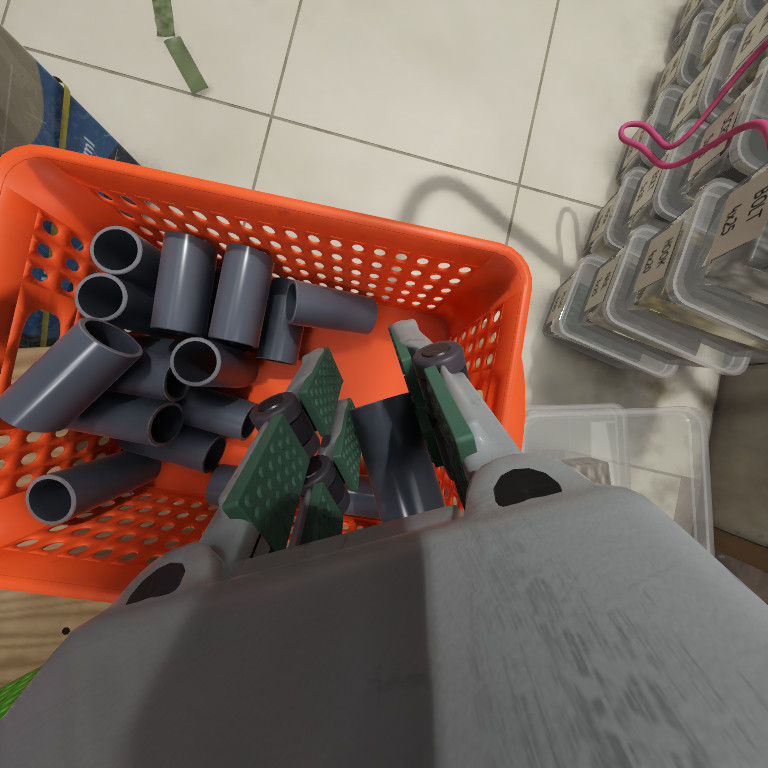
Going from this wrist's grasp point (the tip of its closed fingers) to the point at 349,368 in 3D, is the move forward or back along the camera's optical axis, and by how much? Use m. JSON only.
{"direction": "forward", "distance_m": 0.123}

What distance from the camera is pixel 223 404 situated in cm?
21.7

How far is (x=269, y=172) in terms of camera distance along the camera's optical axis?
42.5cm

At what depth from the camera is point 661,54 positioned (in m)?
0.472

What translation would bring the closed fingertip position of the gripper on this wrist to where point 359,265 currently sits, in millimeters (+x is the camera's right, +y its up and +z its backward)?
(-14, 91, -70)

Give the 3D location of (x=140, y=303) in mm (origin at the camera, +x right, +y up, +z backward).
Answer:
(-166, 55, -190)

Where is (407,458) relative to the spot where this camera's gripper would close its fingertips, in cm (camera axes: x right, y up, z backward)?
(1.4, -2.7, 0.6)

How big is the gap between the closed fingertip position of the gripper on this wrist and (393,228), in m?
0.100

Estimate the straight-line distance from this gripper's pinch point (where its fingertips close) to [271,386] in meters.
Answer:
0.152

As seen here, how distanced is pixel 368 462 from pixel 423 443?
27mm

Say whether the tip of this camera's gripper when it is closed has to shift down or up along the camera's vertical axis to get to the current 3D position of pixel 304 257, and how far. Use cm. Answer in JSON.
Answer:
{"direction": "up", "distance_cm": 9.7}

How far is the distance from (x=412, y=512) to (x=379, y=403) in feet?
0.160

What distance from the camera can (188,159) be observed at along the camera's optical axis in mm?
418

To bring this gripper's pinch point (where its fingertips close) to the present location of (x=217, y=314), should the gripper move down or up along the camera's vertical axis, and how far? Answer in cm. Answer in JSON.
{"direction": "up", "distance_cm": 5.2}

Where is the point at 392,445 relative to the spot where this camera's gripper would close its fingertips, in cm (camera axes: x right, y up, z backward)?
(0.8, -2.1, 0.7)

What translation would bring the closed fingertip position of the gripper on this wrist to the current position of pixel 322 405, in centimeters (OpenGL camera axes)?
(-1.9, -0.2, 2.4)

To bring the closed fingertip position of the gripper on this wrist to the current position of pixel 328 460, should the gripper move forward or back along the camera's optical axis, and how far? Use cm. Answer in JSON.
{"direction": "back", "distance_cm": 2.3}

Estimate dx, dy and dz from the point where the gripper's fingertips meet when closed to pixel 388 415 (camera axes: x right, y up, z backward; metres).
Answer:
(0.006, -0.008, 0.005)

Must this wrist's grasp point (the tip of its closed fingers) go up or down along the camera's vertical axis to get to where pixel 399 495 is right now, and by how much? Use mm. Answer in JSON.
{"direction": "down", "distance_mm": 42}

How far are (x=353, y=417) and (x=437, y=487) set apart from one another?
5.1 cm
